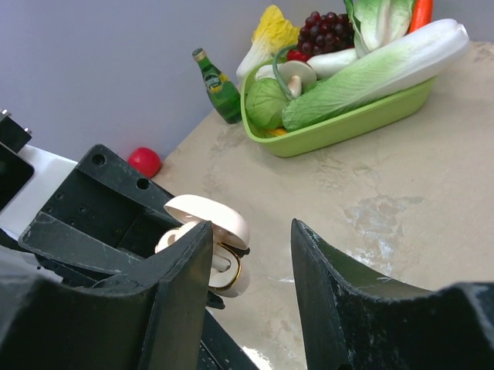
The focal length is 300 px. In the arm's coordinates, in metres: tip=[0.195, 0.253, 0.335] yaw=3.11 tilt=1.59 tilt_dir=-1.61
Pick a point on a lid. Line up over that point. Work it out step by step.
Lid: pixel (186, 208)
Where the gripper would land: (250, 226)
Offset right in the image ~ -0.028 m
Offset up in the image ~ 0.010 m
Image right, in the arm's axes = (cos(yaw), sin(yaw)) = (cos(3.11), sin(3.11)) = (-1.000, 0.032)
Image up, in the arm's axes = (-sin(yaw), cos(yaw)) = (-0.032, -1.000)
Move = offset right * image right + offset up * image up = -0.028 * (-1.000, 0.032) + 0.010 * (-0.032, -1.000) = (0.028, -0.011) m
Goal = tip + move = (0.195, 0.253) + (0.028, -0.011) = (0.223, 0.242) m
Length of the move = sqrt(0.028**2 + (-0.011)**2) = 0.030 m
Already lined up (within 0.02 m)? 0.030 >= 0.02, so no
